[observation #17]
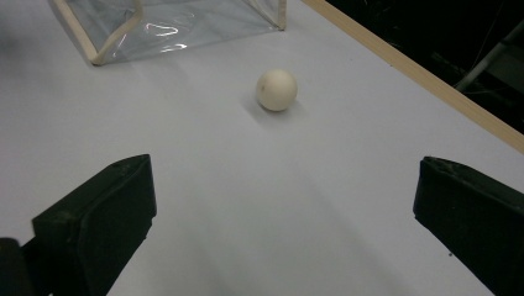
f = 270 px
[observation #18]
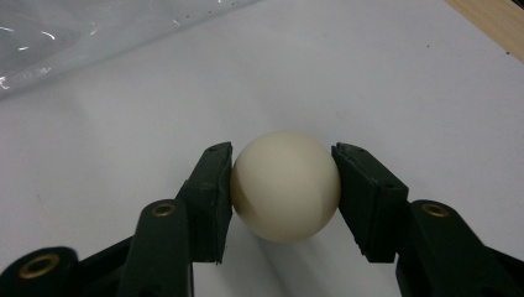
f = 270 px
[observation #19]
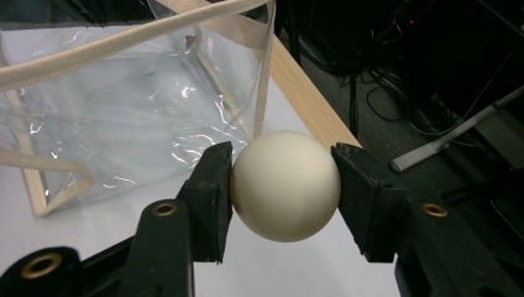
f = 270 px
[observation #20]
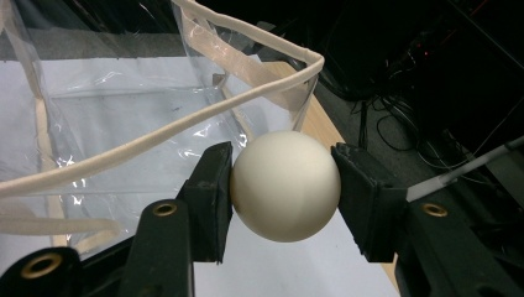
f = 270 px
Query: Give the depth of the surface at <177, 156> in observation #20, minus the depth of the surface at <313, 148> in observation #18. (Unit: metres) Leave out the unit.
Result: 0.262
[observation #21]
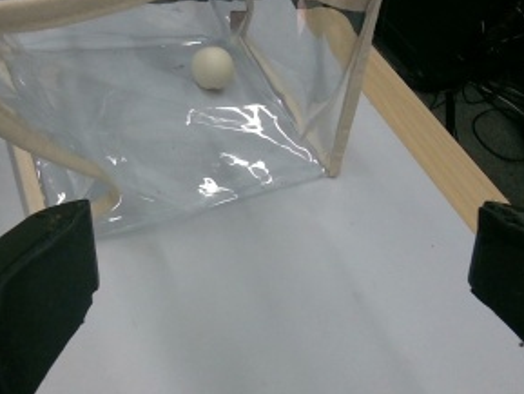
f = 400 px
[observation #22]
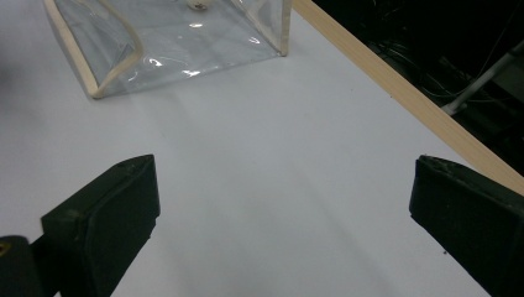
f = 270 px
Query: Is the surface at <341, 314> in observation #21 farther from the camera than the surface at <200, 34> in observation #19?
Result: nope
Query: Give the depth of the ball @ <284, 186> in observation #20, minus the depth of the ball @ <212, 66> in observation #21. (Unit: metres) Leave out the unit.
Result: -0.284
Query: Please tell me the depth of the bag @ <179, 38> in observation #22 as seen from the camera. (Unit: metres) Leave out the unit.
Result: 0.350
